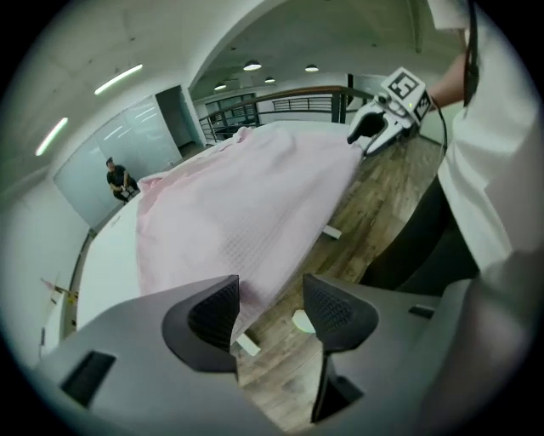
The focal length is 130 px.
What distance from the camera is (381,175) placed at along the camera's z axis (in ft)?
4.547

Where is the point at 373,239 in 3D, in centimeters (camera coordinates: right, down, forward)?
(83.9, 20.8, 89.8)

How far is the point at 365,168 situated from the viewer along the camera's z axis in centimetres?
152.7

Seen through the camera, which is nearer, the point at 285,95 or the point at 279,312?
the point at 279,312

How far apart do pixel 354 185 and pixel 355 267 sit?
974 mm

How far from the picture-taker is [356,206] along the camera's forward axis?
1142 mm

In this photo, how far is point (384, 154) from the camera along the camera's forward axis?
176.5 centimetres

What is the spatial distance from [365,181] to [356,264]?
1.075 m

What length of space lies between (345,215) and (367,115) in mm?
1043

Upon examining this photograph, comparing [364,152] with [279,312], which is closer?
[364,152]

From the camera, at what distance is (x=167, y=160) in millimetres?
3476

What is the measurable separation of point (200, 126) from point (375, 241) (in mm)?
5496

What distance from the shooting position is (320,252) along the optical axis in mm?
932

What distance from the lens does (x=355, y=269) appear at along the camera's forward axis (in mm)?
792

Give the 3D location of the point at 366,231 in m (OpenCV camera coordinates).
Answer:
(0.813, 0.142, 0.960)

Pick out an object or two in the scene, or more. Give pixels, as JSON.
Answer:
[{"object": "garment", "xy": [247, 197]}, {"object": "person", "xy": [118, 179]}]

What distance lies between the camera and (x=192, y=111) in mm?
3224
